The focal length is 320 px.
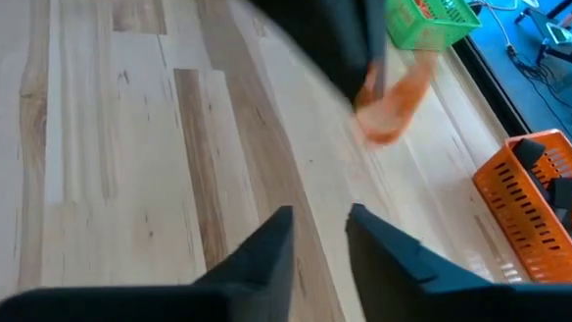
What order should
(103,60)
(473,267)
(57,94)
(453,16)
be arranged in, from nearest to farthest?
1. (57,94)
2. (103,60)
3. (473,267)
4. (453,16)

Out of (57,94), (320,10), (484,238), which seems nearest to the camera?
(320,10)

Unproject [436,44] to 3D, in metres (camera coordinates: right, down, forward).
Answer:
(0.204, -0.158, 0.426)

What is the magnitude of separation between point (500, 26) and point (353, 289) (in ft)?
11.13

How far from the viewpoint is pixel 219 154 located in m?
0.25

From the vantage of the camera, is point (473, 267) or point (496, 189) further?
point (496, 189)

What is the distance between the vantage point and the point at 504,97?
415 mm

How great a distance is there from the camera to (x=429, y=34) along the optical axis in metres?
0.40

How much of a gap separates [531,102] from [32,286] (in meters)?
2.92

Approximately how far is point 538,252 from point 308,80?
275mm

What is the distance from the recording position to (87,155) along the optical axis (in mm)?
217

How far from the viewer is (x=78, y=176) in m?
0.21

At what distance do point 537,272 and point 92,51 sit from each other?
440 millimetres

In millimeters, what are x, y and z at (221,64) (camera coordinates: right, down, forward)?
(-60, -90, 298)

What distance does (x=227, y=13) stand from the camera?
0.34 m

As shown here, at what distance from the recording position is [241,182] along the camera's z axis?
24.7cm

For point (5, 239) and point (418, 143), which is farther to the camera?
point (418, 143)

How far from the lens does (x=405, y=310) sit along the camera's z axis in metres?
0.06

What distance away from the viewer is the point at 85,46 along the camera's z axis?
0.26 meters

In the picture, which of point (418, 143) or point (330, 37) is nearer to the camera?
point (330, 37)

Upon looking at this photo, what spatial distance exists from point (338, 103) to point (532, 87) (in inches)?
111.85

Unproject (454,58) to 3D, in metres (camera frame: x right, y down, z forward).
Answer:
(0.248, -0.150, 0.458)

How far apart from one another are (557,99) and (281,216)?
3262mm
